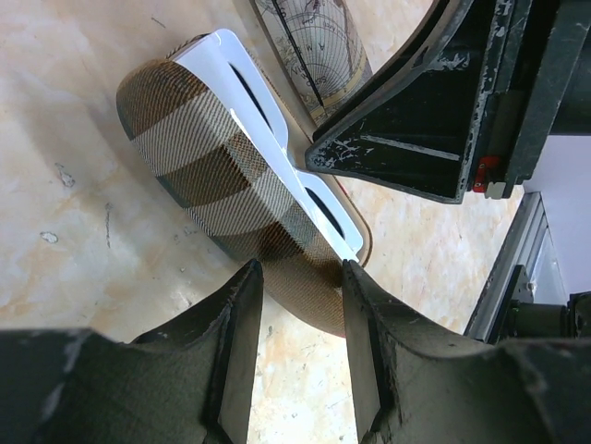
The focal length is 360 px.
[request] Compute the depth of the point at <267, 295> in camera coordinates.
a: 73.9 centimetres
b: 39.5 centimetres
c: 21.1 centimetres
[reply] c
[request] Which is at a greater distance from the camera, the point at <171, 300> or the point at <488, 48>?
a: the point at <488, 48>
b: the point at <171, 300>
[reply] b
[request] From the point at <365, 409>, how far is the point at <171, 300>?
a: 42.7 centimetres
b: 83.1 centimetres
c: 21.9 centimetres
d: 11.3 centimetres
[reply] d
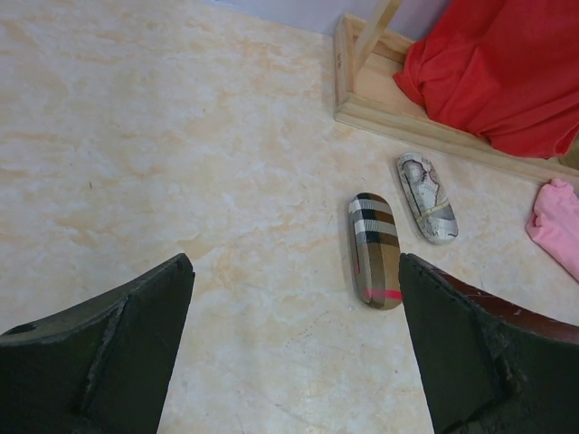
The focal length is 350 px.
[request] Compute the depth of the point at <80, 210> in camera coordinates.
a: 22.4 centimetres
b: 37.7 centimetres
c: 13.4 centimetres
[reply] b
[request] Which is at a greater distance from the camera, the point at <80, 73> or the point at <507, 51>?
a: the point at <80, 73>
b: the point at <507, 51>
[reply] b
[request] From the point at <58, 74>, how far is the point at <298, 137>?
a: 32.6 centimetres
b: 46.5 centimetres
[reply] a
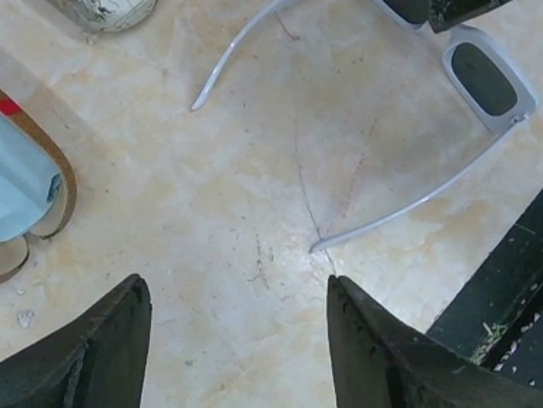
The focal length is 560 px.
[request] Compute the depth of the point at <240, 131> in camera coordinates.
a: 33.5 centimetres
b: 309.5 centimetres
c: 147.4 centimetres
d: 70.2 centimetres
[reply] a
[request] Which is at a greater distance from the camera, the point at <153, 170> or the point at <540, 200>?
a: the point at <153, 170>
b: the point at <540, 200>
[reply] b
[request] From the point at <240, 131>, how far is the point at <163, 213>?
a: 2.0 centimetres
b: 6.8 centimetres
c: 12.7 centimetres
d: 3.6 centimetres
[reply] b
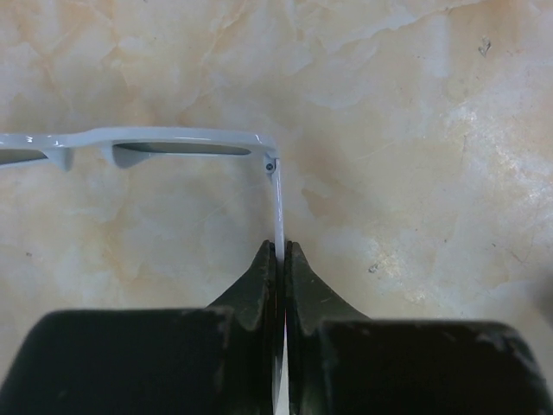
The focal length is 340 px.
[request] Compute the depth of the point at <138, 28> in camera coordinates.
a: 9.4 centimetres
b: 37.8 centimetres
c: 14.9 centimetres
d: 23.8 centimetres
[reply] c
[request] Which is at a greater distance from the camera, the point at <108, 247> or the point at <459, 165>?
a: the point at <108, 247>
b: the point at <459, 165>
[reply] a
[request] From the point at <138, 28>, how far is the point at <530, 264>?
a: 19.7 centimetres
b: 30.0 centimetres
[reply] a
